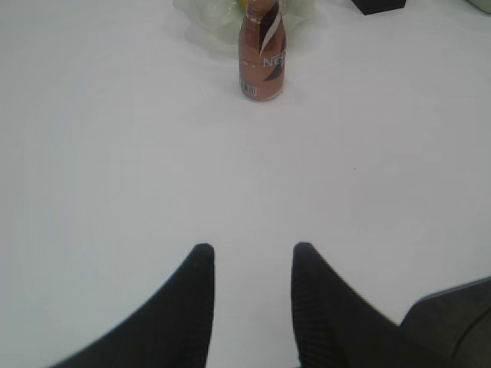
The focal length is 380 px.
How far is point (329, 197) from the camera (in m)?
0.406
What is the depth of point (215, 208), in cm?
40.0
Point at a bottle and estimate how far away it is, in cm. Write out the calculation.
Pixel: (263, 36)
Opposite edges: (238, 50), (285, 50)
Size in pixels = 285 - 238 = 47 px
Real size ≈ 5.4 cm
Distance = focal length × real size / size in pixels = 380 × 5.4 / 47 = 43.7 cm
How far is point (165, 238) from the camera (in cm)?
38.2
